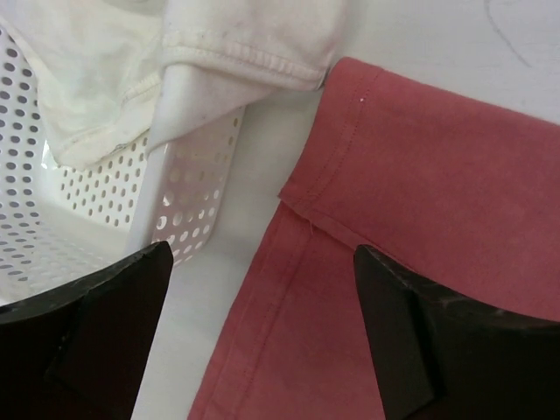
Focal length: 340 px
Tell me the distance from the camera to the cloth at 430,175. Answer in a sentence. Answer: The camera is separated from the cloth at 430,175 by 17.3cm.
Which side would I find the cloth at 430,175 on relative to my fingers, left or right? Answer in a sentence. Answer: To line up with the cloth at 430,175, the gripper must shift right.
